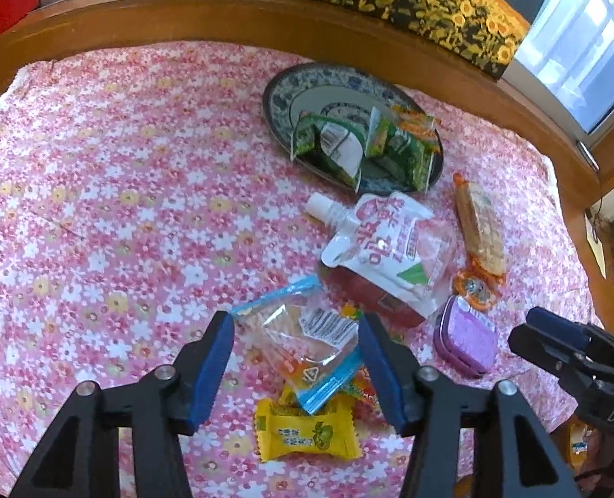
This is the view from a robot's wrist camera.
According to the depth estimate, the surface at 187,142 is 18.5 cm from the camera.
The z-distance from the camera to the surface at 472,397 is 6.6 cm.
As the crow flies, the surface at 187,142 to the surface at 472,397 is 22.1 cm.
